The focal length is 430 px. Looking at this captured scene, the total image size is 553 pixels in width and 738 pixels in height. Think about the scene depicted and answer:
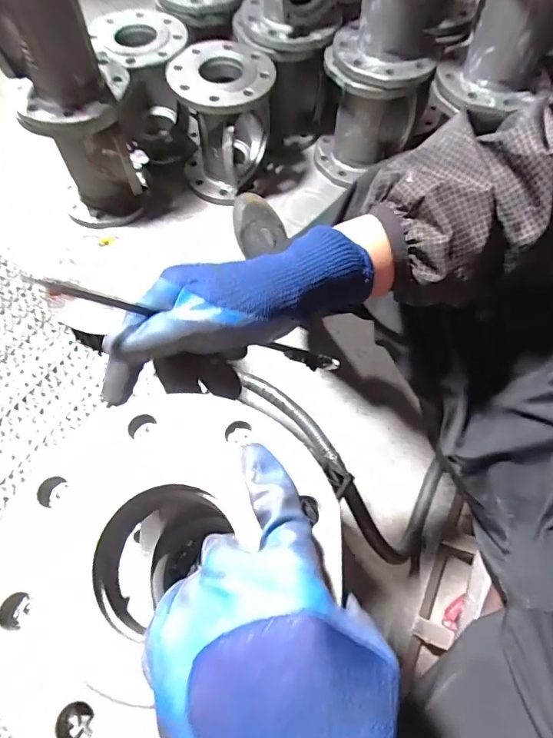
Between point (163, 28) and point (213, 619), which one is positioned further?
point (163, 28)

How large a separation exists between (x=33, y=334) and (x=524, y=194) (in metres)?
0.559

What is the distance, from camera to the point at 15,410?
1.695ft

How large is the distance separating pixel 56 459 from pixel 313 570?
388 mm

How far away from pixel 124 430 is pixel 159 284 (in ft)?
0.912

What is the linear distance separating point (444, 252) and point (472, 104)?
27.07 inches

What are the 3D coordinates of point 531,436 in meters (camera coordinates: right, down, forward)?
(0.204, 0.054, 0.347)

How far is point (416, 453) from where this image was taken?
70.9cm

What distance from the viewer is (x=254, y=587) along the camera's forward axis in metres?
0.199

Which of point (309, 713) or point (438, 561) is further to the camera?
point (438, 561)

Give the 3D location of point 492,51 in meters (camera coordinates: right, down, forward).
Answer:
(0.356, -0.522, 0.713)

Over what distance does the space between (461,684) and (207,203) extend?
921 mm

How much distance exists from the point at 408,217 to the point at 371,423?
507 mm

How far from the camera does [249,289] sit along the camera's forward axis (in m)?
0.260

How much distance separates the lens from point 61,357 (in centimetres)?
54.9

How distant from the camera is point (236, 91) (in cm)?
75.8

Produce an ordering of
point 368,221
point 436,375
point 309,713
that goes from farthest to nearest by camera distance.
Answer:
point 436,375
point 368,221
point 309,713

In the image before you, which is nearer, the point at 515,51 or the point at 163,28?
the point at 515,51

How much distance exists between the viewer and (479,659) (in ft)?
1.112

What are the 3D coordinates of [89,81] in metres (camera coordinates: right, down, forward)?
(-0.296, -0.455, 0.686)

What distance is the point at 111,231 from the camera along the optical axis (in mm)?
881

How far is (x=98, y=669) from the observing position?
0.692 ft

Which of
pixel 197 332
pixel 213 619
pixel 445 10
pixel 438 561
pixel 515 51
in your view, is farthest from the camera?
pixel 445 10
